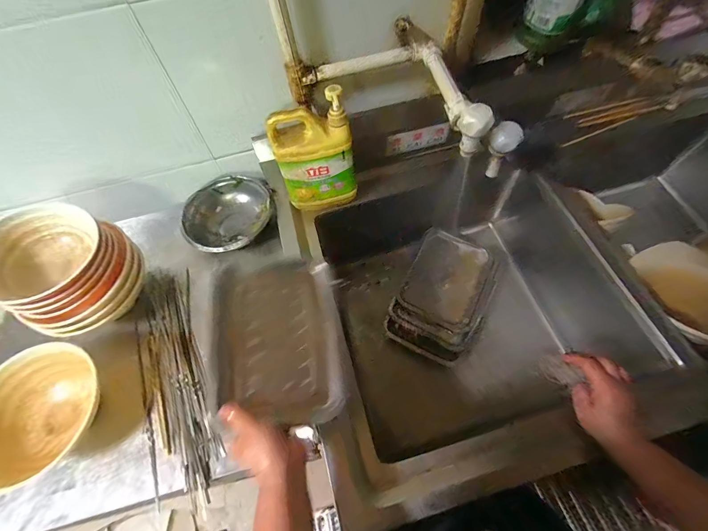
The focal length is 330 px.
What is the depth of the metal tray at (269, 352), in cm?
50.2
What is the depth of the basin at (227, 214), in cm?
78.4
